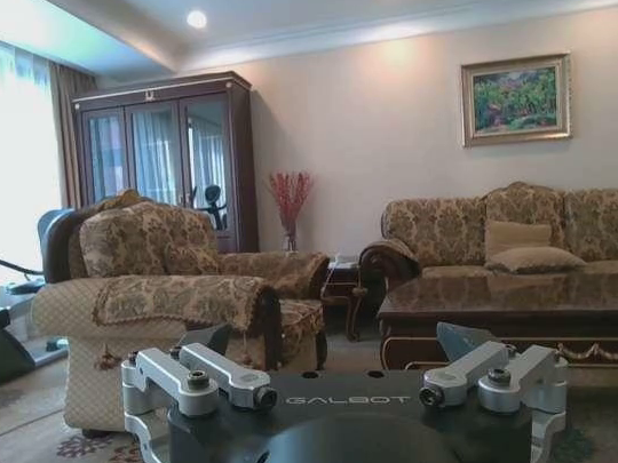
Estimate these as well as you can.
i need the depth for the spot at (x=473, y=206)
A. 338 cm
B. 1827 cm
C. 593 cm
D. 1041 cm
A
Is the spot at (x=221, y=38) farther from the camera than the spot at (x=604, y=436), or is it the other way around?
A. the spot at (x=221, y=38)
B. the spot at (x=604, y=436)
A
Find the depth of the spot at (x=362, y=302).
A. 479 cm
B. 311 cm
C. 739 cm
B
